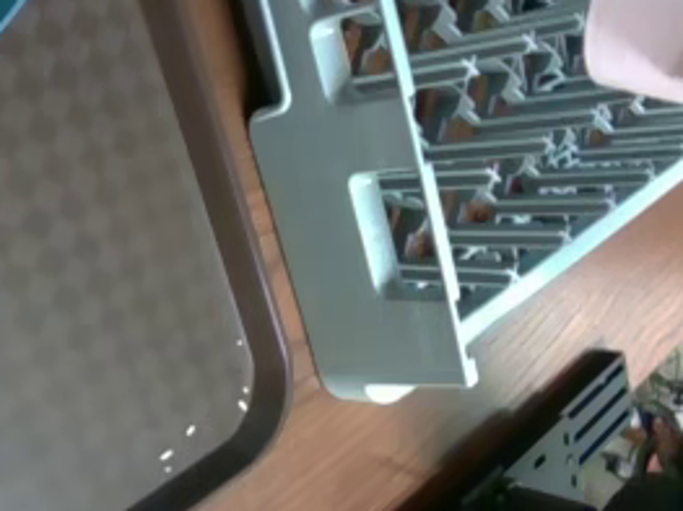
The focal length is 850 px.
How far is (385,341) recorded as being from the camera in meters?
0.421

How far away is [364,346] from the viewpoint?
1.420 feet

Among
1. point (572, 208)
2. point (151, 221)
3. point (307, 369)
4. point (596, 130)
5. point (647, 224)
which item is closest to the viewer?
point (151, 221)

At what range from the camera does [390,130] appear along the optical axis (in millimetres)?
370

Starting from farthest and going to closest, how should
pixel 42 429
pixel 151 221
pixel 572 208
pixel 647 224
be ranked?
pixel 647 224 > pixel 572 208 > pixel 151 221 > pixel 42 429

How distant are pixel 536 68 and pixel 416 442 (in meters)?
0.261

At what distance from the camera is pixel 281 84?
398 millimetres

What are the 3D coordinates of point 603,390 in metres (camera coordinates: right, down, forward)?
(0.200, 0.104, 0.652)

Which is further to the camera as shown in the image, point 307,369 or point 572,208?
point 572,208

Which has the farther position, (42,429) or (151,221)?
(151,221)

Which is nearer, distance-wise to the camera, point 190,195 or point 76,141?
point 76,141

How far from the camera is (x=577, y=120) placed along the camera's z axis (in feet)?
1.637

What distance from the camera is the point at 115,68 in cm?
36.9

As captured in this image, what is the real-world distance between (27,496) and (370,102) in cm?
22.3

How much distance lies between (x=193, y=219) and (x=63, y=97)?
0.272 ft

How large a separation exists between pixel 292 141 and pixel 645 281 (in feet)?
1.435

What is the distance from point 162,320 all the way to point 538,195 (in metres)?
0.271

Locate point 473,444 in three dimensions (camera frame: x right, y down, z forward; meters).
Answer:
(0.089, 0.128, 0.569)

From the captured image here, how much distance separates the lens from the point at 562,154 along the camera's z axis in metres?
0.604

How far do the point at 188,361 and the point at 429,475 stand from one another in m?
0.209

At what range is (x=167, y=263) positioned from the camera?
0.391 metres

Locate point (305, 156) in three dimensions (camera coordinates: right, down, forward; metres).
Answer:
(-0.018, -0.047, 0.408)

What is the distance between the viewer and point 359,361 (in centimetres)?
44.0
